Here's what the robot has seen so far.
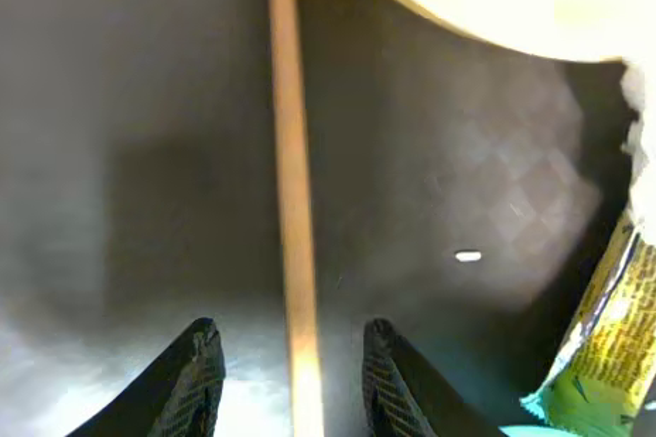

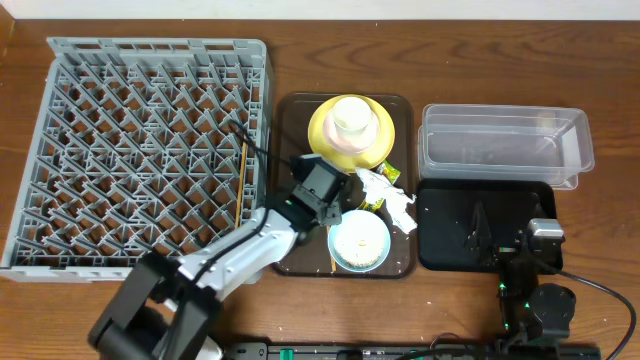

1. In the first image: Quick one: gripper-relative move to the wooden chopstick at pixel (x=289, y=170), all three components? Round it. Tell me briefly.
0 cm right, 2 cm up and 4 cm forward.
